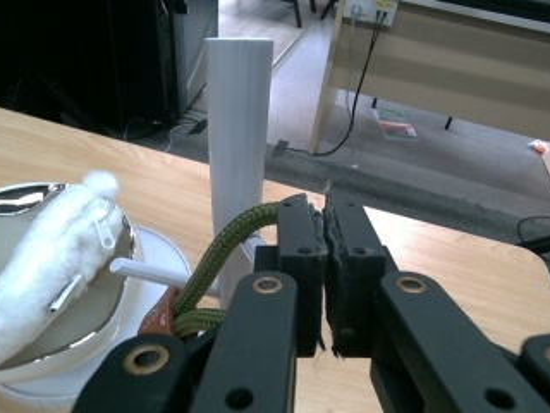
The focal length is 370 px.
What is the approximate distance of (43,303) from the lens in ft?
0.613

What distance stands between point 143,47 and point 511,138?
1.858 metres

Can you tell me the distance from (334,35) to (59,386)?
135.0 cm

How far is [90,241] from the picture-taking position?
0.717ft

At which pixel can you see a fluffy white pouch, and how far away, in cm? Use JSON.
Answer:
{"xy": [38, 265], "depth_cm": 19.2}

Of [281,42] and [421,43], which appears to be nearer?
[421,43]

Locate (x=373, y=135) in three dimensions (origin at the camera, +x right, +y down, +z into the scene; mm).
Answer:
(490, -353, 1832)

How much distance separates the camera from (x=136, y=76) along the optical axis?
1.422 meters

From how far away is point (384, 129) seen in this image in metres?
1.882

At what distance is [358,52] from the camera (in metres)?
1.341

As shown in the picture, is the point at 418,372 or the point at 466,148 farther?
the point at 466,148

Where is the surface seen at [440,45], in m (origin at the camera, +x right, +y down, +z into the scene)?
(0.564, -0.547, 1.246)

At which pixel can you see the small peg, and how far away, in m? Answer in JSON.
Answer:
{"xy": [148, 274], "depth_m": 0.164}

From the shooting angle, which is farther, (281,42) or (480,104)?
(281,42)

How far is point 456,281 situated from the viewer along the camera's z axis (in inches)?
15.16

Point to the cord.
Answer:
[219,250]

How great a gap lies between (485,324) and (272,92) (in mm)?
1867

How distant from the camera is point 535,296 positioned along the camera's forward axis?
1.246ft

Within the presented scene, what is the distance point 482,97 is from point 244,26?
2.006 metres

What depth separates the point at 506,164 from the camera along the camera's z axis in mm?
1762
